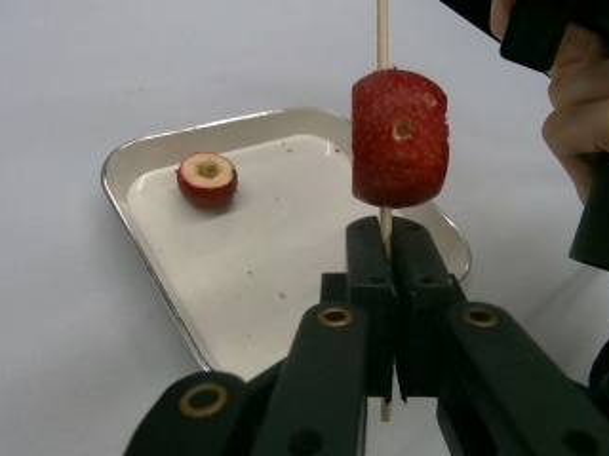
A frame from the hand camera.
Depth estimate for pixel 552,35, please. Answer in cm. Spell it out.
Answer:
Fourteen centimetres.
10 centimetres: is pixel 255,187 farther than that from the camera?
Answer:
Yes.
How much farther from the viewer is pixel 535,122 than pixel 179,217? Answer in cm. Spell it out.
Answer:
Sixteen centimetres.
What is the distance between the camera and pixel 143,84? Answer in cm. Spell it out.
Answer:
Twenty-eight centimetres.
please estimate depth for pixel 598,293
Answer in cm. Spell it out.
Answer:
Twenty-four centimetres.
